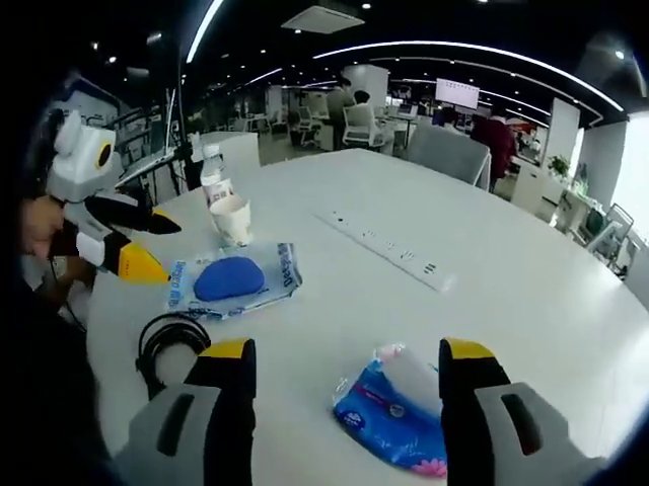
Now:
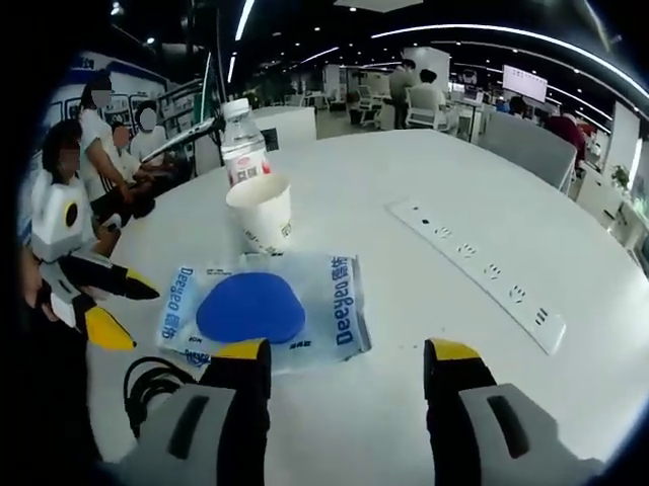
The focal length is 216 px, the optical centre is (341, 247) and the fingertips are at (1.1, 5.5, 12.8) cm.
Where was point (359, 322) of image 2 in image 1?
[295, 271]
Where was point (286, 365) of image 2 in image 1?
[255, 303]
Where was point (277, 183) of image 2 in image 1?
[241, 200]
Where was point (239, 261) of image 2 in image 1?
[219, 253]
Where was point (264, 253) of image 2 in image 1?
[235, 246]
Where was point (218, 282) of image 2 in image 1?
[206, 267]
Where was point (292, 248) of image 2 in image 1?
[252, 241]
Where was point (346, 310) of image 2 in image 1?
[287, 267]
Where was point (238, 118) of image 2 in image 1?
[213, 157]
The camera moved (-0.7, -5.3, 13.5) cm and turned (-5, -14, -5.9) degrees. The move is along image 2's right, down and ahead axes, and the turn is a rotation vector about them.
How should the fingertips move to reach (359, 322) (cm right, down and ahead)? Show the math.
Match in image 1: (295, 271)
Lens distortion: small
Corrected for the turn = (295, 271) rotated by (5, 14, 5.9) degrees = (347, 250)
Disparity in y = 250 - 322 = -72 px
Pixels from centre = 250 - 247 = 3 px
Depth = (focal length · move down - pixels from centre · move ahead) / disparity = (216 · (-5.3) - 3 · 13.5) / (-72) = (-1144.8 - 40.5) / (-72) = -1185.3 / (-72) = 16.5 cm
Right of the camera ≈ 1.4 cm
Down from the camera ≈ 6.0 cm
From the fingertips = (right, down, depth) - fingertips = (1.4, 6.0, 16.5) - (1.1, 5.5, 12.8) = (0.3, 0.5, 3.7) cm
Between the fingers? no
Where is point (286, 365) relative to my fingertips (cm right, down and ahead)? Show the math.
Match in image 1: (255, 303)
Lens distortion: too large to triangulate
Depth by eye ≈ 14.7 cm
Right of the camera ≈ -4.3 cm
Down from the camera ≈ 9.2 cm
From the fingertips = (right, down, depth) - fingertips = (-4.3, 9.2, 14.7) - (1.1, 5.5, 12.8) = (-5.4, 3.7, 1.9) cm
Between the fingers? no
